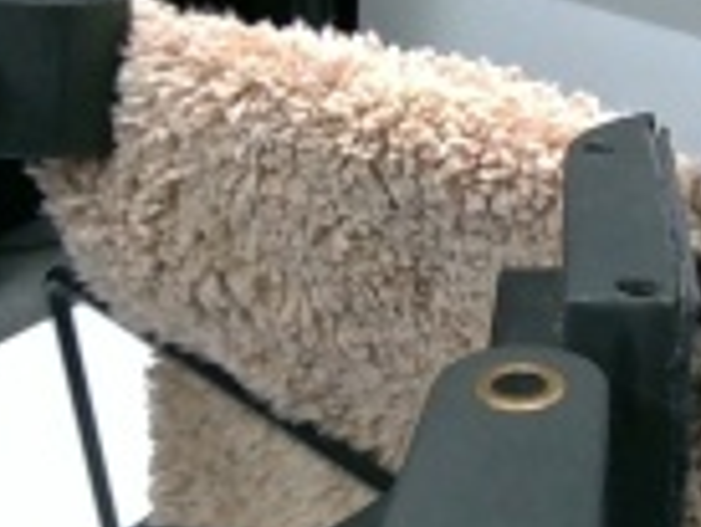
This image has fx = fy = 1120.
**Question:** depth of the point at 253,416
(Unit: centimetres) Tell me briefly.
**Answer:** It's 18.5 cm away.

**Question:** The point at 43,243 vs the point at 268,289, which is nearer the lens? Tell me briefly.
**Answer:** The point at 268,289, by the look of it.

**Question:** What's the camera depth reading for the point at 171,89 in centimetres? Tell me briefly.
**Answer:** The depth is 17.0 cm.

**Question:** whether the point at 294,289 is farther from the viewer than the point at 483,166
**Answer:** yes

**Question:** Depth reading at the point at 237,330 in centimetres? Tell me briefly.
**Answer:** Approximately 17.6 cm.

